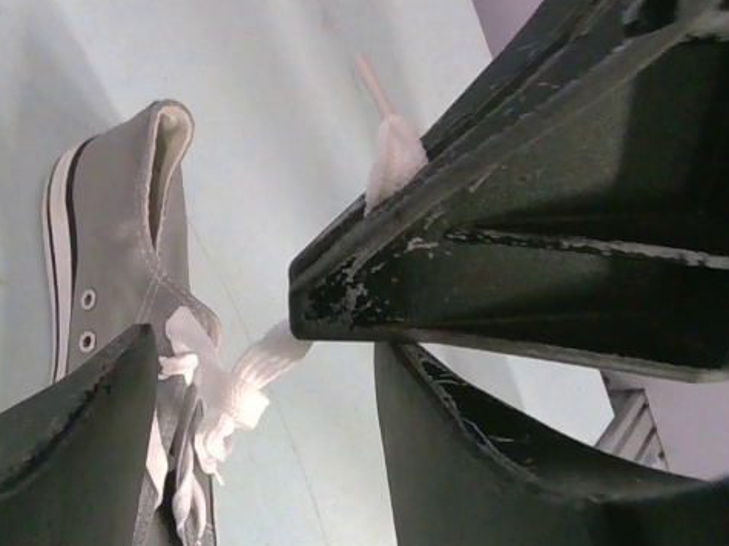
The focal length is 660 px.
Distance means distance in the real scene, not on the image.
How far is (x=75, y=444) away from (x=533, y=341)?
0.273 ft

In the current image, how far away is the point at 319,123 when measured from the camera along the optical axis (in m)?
0.46

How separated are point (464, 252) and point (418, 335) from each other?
0.02 meters

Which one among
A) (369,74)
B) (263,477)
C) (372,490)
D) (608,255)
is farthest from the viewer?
(369,74)

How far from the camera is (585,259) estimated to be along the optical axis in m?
0.13

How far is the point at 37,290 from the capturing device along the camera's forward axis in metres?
0.28

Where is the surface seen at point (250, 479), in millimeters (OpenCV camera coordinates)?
(-62, 111, 352)

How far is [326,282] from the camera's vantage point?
0.12 metres

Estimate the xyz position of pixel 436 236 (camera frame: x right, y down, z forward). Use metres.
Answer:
(0.012, -0.007, 0.122)

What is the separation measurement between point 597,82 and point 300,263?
6.1 cm

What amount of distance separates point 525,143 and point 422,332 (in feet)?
0.13

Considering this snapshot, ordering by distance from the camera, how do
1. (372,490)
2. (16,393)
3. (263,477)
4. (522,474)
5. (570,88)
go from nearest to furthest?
(522,474), (570,88), (16,393), (263,477), (372,490)

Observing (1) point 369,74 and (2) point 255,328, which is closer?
(2) point 255,328

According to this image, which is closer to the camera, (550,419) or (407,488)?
(407,488)

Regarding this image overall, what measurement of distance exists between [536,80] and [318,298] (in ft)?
0.18

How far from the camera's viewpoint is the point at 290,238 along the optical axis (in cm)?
41.4

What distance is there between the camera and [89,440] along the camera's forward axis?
89 mm

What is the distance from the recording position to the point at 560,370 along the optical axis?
66.3cm

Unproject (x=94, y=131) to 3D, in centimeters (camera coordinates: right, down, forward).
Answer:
(-13.7, -7.2, 31.8)

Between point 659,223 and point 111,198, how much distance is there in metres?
0.21

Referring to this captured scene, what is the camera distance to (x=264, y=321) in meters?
0.38

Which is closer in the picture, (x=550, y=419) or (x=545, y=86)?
(x=545, y=86)

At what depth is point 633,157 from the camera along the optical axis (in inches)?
4.66
